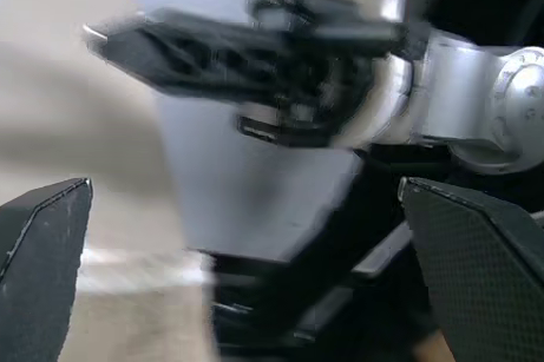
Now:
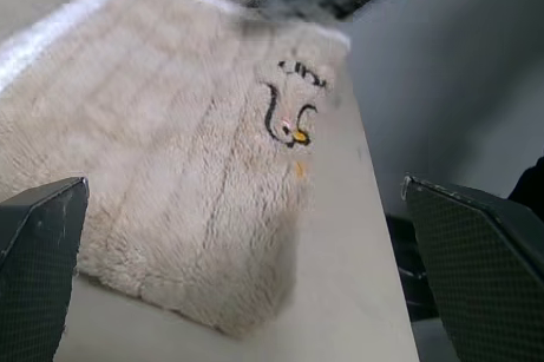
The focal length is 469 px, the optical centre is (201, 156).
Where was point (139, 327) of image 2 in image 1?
out of view
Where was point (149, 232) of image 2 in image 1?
out of view
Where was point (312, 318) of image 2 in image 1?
out of view
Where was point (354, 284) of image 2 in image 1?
out of view
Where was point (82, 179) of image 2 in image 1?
on the gripper
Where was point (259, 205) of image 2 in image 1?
out of view
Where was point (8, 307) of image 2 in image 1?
on the gripper
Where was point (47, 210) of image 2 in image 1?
on the gripper
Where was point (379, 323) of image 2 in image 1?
out of view
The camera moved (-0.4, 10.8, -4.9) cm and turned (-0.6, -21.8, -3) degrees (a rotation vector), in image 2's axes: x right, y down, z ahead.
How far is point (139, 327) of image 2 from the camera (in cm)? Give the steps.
In image 1: out of view, so can't triangulate
Estimated depth ≈ 12.6 cm
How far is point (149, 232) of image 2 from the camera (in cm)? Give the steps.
In image 1: out of view, so can't triangulate
Estimated depth ≈ 14.3 cm
